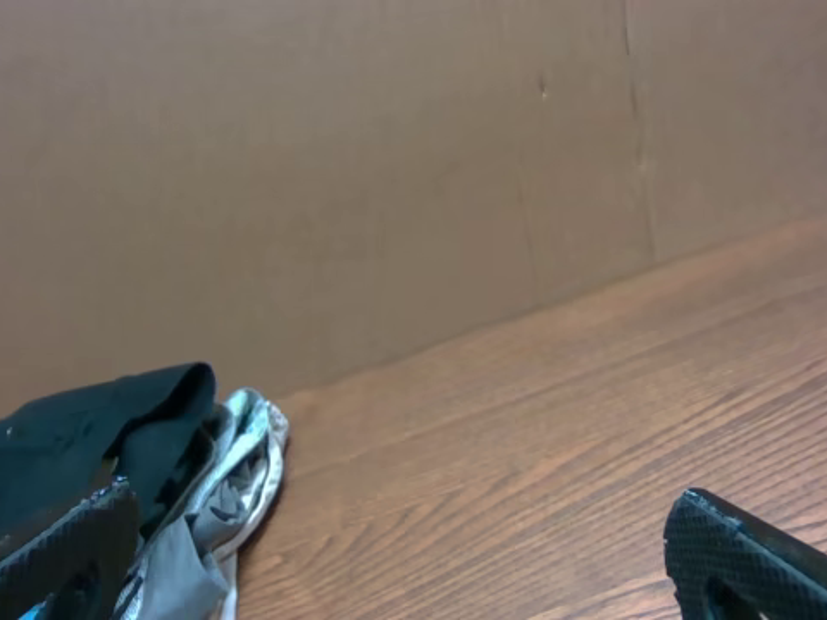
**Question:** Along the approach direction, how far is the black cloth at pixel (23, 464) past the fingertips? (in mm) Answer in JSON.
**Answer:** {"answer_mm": 213}

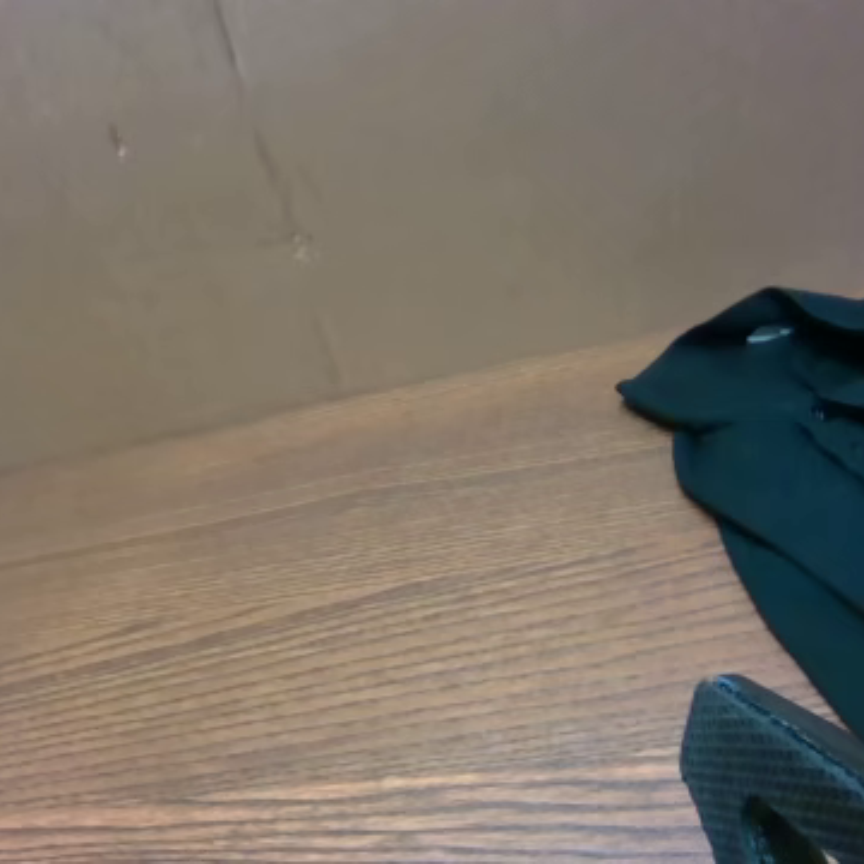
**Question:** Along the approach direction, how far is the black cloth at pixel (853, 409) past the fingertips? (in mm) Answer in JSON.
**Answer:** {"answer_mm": 288}

